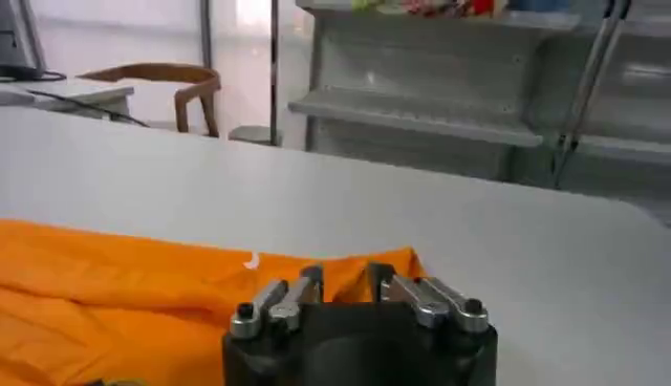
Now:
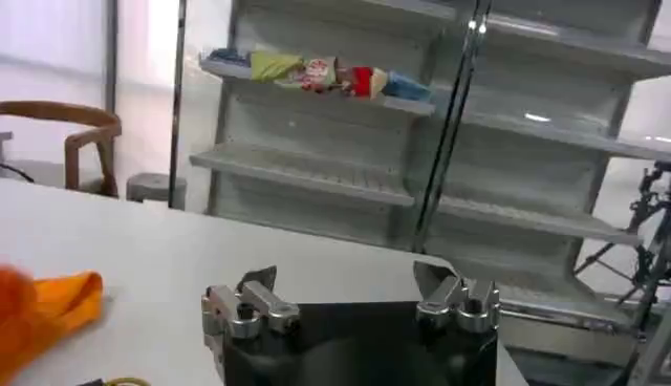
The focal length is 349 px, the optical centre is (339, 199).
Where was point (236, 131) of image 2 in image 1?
[330, 75]
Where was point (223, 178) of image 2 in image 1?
[319, 127]
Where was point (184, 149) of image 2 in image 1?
[282, 99]
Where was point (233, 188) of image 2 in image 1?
[328, 136]
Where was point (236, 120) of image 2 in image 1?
[330, 63]
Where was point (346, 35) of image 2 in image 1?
out of view
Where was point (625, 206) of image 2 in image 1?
out of view
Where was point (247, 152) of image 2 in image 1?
[345, 96]
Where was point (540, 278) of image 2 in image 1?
out of view
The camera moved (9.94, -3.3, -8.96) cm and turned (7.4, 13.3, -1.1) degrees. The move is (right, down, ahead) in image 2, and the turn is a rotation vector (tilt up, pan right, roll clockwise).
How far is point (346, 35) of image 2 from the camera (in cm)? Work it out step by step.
Same point in image 1: out of view, so can't triangulate
Estimated depth ≈ 156.2 cm
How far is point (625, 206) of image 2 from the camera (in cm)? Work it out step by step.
Same point in image 1: out of view, so can't triangulate
Estimated depth ≈ 152.0 cm
